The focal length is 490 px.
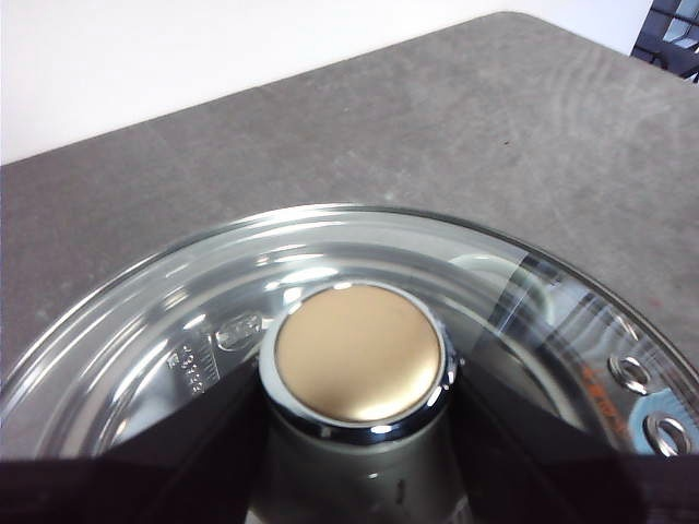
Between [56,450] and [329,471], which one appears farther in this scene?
[56,450]

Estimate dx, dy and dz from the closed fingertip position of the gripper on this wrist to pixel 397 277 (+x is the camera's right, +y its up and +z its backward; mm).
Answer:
(15, 21, -60)

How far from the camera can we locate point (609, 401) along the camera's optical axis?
0.155 m

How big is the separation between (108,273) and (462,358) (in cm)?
40.0

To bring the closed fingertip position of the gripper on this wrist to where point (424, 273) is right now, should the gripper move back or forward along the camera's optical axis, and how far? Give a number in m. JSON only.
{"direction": "forward", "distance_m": 0.059}

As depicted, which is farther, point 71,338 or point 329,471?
point 71,338

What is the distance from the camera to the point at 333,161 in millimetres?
558

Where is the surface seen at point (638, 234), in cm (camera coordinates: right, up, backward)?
(27.9, 2.9, -49.5)

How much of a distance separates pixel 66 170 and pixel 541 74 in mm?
630

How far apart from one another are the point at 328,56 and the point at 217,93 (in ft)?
0.568

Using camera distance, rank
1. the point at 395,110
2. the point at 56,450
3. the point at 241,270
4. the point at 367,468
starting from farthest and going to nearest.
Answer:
the point at 395,110 > the point at 241,270 > the point at 56,450 > the point at 367,468

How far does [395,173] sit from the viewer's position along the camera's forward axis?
21.52 inches

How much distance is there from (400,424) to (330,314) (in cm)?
2.9

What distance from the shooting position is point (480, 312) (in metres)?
0.183

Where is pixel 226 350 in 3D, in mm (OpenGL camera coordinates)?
(-46, -31, -175)

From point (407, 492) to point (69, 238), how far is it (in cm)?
46.6

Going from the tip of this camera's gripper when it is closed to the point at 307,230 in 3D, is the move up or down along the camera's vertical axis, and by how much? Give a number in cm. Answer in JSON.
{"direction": "up", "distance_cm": 4.0}

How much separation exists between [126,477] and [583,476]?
0.192 feet

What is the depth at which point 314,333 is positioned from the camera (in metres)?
0.107

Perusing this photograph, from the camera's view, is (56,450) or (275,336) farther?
(56,450)

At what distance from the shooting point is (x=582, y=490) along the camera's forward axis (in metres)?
0.065

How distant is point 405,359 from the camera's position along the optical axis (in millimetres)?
101

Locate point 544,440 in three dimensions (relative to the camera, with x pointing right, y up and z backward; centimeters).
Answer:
(3.1, -3.0, -8.3)

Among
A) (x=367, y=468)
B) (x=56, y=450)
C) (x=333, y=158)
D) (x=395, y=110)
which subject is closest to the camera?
(x=367, y=468)

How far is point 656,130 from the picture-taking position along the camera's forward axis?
627 millimetres

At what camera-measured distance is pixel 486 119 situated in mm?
630

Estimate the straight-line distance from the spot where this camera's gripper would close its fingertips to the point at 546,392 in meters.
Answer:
0.071
